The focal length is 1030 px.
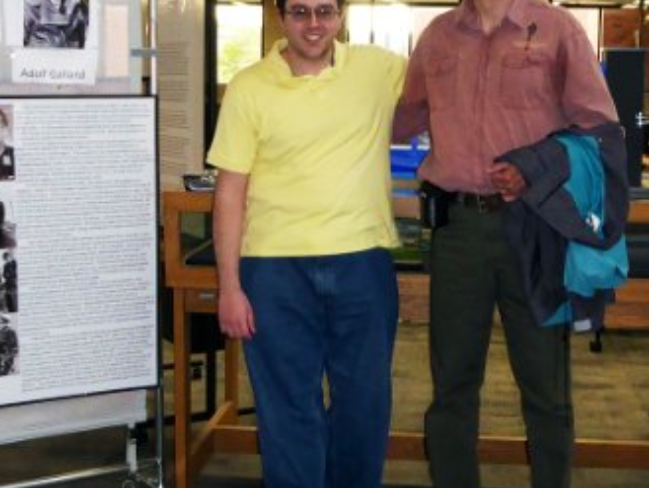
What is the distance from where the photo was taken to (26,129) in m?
2.96

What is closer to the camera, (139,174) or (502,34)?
(502,34)

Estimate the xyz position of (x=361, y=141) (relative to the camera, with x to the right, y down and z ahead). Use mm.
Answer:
(101, -273, 2724)

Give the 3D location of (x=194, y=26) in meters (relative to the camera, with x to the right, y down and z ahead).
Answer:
(-0.53, -0.89, 4.25)

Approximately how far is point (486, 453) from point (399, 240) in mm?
956

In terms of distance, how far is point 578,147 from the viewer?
2542 millimetres

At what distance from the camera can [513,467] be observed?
3.67m

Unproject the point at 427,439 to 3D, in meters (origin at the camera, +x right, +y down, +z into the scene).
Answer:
(0.29, 0.55, 2.91)

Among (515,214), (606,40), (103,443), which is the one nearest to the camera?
(515,214)

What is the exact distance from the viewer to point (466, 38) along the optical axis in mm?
2661

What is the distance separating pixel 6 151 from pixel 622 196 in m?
1.69

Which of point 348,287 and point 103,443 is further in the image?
point 103,443

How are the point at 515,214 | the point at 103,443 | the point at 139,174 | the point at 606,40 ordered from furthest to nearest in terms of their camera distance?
the point at 606,40 → the point at 103,443 → the point at 139,174 → the point at 515,214

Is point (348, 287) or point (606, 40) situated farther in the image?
point (606, 40)

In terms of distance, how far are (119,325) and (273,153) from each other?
2.68ft

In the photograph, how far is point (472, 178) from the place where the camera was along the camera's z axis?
2638 millimetres

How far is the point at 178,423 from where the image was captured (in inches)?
132

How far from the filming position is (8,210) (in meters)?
2.99

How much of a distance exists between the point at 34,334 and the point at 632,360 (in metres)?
3.22

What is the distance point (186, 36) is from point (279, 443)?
2086 millimetres

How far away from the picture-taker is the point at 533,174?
8.22 ft

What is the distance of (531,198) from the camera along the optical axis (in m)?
2.52

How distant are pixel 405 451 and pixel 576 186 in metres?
1.42
